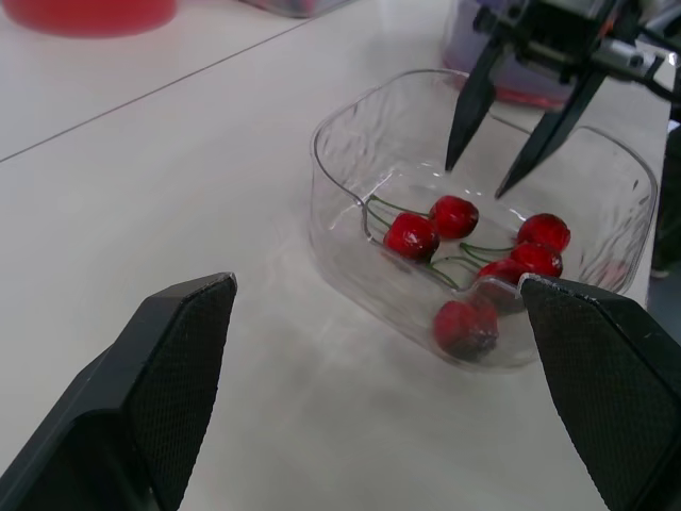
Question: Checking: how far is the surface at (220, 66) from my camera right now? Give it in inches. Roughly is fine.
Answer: It's 15 inches away.

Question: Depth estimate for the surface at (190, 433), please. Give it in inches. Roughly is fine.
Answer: Estimated at 3 inches.

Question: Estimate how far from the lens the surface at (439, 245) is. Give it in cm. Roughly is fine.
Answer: About 27 centimeters from the camera.

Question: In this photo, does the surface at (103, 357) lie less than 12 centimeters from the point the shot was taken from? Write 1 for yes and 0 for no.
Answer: 1

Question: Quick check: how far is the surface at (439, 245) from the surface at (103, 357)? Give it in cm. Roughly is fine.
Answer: approx 23 centimeters

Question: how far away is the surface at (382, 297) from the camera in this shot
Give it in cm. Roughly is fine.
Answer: Approximately 24 centimeters.

